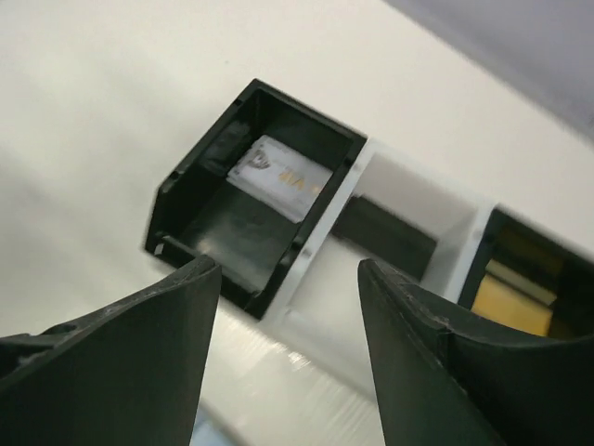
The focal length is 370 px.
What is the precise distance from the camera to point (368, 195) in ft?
1.195

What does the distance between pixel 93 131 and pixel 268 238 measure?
0.735 ft

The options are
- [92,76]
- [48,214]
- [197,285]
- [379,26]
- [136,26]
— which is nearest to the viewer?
[197,285]

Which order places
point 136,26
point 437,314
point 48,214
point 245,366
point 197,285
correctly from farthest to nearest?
point 136,26
point 48,214
point 245,366
point 197,285
point 437,314

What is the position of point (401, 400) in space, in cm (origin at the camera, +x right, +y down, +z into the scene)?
(2.7, 4.6, 9.3)

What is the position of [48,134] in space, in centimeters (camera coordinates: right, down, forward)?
(-26.2, -9.2, 37.8)

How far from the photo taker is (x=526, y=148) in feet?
1.448

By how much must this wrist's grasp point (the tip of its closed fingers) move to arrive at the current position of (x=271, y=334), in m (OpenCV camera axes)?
(-0.019, 0.084, 0.178)

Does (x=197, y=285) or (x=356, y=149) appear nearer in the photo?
(x=197, y=285)

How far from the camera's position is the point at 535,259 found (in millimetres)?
320

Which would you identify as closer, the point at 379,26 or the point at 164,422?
the point at 164,422

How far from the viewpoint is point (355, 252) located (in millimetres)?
363

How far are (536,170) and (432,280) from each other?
0.753 feet

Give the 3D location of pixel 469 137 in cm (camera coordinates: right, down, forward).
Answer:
(21.2, -10.2, 43.8)

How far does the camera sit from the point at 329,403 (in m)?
0.312

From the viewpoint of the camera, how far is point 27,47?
0.418 meters

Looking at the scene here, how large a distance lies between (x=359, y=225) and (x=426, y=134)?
158 millimetres

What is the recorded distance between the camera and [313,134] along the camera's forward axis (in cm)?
34.8

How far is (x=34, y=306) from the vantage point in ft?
1.024

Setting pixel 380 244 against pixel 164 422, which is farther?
pixel 380 244

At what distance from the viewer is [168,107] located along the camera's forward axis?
1.336 ft

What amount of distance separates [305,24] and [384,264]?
33.8cm

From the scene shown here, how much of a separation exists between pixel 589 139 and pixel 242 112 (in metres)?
0.444

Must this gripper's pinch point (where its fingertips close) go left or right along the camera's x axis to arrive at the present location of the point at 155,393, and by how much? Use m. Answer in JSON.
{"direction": "left", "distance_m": 0.029}

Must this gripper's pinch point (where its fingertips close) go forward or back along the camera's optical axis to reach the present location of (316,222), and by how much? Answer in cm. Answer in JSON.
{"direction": "forward", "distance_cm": 14.0}

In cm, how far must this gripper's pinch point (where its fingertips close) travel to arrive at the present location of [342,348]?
16.6

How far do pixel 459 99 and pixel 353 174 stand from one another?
0.811 feet
